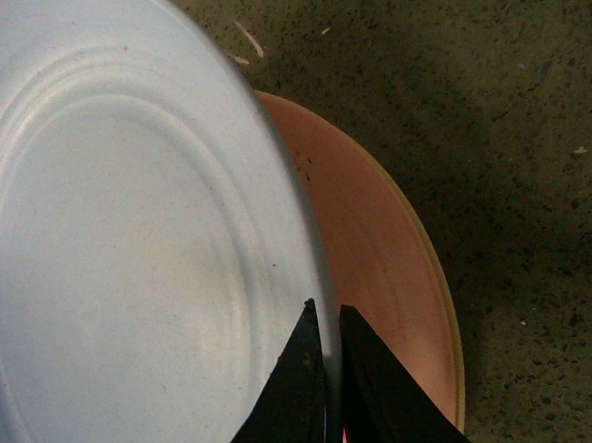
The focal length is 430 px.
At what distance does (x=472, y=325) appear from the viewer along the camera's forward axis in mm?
152

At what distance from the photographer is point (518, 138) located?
15.2 cm

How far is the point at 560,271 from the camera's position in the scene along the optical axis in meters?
0.14

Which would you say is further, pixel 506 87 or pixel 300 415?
pixel 506 87

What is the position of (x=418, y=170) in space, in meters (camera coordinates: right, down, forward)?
(0.048, -0.020, 0.168)

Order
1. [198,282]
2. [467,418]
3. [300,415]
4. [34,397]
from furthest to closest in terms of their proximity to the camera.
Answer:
[34,397] → [467,418] → [198,282] → [300,415]

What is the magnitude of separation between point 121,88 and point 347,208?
86mm

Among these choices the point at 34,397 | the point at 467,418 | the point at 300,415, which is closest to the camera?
the point at 300,415

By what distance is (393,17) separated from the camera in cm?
18.2

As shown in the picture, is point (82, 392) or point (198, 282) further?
point (82, 392)

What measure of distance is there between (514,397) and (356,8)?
169mm

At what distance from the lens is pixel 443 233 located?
0.526ft

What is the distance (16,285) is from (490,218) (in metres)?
0.19

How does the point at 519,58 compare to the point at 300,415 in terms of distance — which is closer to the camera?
the point at 300,415

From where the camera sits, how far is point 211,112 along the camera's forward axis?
0.12 m

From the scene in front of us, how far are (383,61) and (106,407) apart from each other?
17.1 cm

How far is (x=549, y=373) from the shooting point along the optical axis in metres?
0.14

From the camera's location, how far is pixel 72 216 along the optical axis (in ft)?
0.51

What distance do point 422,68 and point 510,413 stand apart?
5.16 inches

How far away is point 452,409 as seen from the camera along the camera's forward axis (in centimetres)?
12.7

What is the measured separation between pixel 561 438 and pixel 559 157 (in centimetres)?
9.1

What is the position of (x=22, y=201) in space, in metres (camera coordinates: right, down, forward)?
(-0.114, -0.009, 0.174)

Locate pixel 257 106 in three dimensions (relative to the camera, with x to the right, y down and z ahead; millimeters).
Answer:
(-8, -24, 91)
